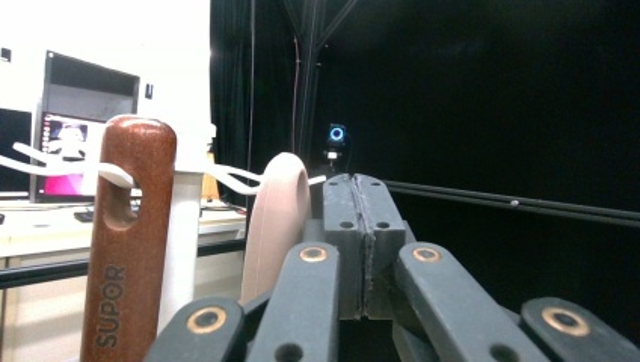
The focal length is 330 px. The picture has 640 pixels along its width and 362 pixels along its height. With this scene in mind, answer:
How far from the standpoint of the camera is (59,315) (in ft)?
3.79

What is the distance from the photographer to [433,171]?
116.9 cm

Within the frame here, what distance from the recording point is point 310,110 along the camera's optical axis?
137.1 centimetres

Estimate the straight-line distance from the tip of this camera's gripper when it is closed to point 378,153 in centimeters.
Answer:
122.9

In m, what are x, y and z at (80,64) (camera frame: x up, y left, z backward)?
(1.183, 2.425, -3.279)

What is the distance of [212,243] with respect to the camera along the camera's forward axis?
118.6 cm

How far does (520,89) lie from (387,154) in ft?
1.60

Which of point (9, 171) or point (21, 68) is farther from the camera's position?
point (21, 68)

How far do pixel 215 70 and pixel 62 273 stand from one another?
54.62 inches

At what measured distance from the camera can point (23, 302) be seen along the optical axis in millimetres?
1073

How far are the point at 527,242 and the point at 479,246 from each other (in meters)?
0.14

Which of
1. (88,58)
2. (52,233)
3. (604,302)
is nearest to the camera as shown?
(604,302)

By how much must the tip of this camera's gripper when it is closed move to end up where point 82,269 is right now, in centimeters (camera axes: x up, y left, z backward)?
(-22.3, 63.4, -73.6)

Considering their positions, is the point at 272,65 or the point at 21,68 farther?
the point at 21,68

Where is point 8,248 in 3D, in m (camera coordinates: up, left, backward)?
(-0.201, 0.934, -0.973)

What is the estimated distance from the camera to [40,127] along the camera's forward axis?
4.125ft

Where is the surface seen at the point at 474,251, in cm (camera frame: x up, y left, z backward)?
(-23.3, -51.1, -108.2)

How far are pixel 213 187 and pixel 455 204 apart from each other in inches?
59.33

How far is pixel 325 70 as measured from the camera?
1.45 meters

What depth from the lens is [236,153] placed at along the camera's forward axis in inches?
72.96

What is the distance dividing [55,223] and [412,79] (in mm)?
1421

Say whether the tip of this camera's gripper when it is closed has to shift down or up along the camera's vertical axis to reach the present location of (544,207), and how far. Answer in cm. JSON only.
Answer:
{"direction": "down", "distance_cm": 7.0}

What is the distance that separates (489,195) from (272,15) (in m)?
1.09

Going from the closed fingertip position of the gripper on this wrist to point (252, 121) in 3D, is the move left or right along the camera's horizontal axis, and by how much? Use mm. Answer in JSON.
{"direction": "left", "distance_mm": 283}

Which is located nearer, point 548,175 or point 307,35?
point 548,175

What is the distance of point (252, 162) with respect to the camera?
4.363 ft

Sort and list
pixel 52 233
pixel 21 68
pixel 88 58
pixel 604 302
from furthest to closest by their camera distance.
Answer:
pixel 88 58 → pixel 21 68 → pixel 52 233 → pixel 604 302
